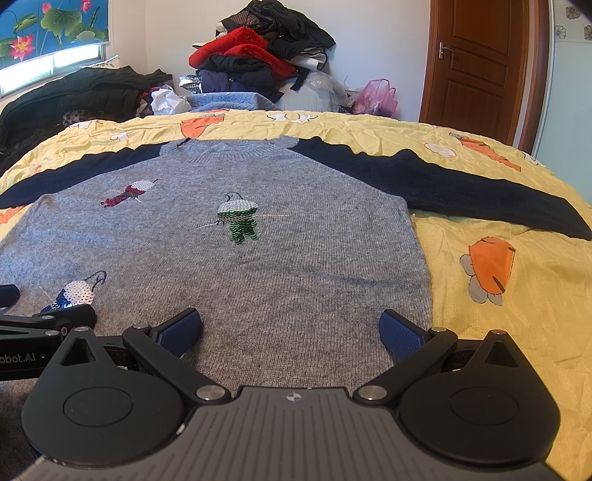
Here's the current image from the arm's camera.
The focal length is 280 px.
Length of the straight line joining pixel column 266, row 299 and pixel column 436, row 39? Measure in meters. 2.378 metres.
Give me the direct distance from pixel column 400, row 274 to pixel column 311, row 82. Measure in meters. 1.805 metres.
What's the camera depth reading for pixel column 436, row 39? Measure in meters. 1.453 metres.
